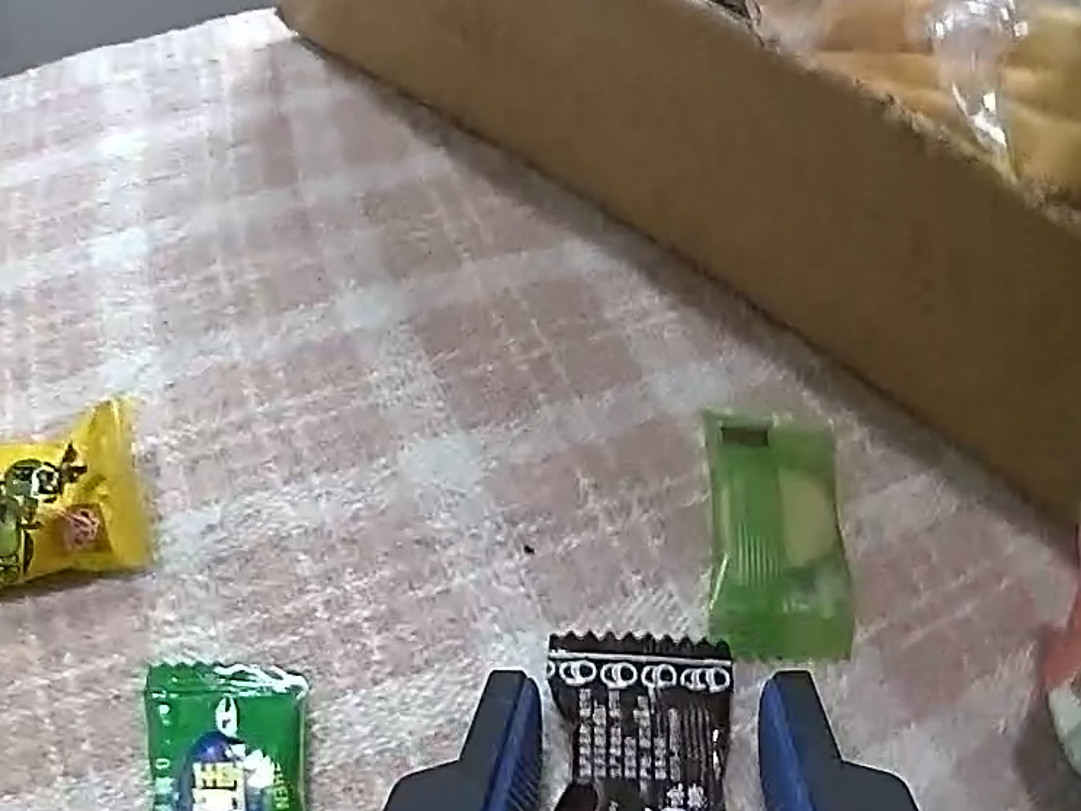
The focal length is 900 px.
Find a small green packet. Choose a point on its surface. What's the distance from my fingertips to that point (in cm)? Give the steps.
Where the fingertips would meet: pixel (649, 702), depth: about 13.1 cm
Small green packet: pixel (783, 580), depth: about 13.9 cm
Forward = object depth - fingertip depth = 13.9 - 13.1 = 0.8 cm
Right of the fingertips: about 2.1 cm
Down from the fingertips: about -1.7 cm
Total distance = sqrt(forward^2 + right^2 + down^2) = sqrt(0.8^2 + 2.1^2 + (-1.7)^2) = 2.8 cm
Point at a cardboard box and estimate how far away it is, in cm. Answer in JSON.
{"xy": [1017, 324], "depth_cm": 13.2}
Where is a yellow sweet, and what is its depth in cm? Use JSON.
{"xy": [9, 515], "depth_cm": 11.3}
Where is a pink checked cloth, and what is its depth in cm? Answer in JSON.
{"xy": [420, 390], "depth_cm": 15.1}
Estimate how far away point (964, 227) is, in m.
0.124
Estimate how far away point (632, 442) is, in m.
0.154
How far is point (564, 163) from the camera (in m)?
0.177
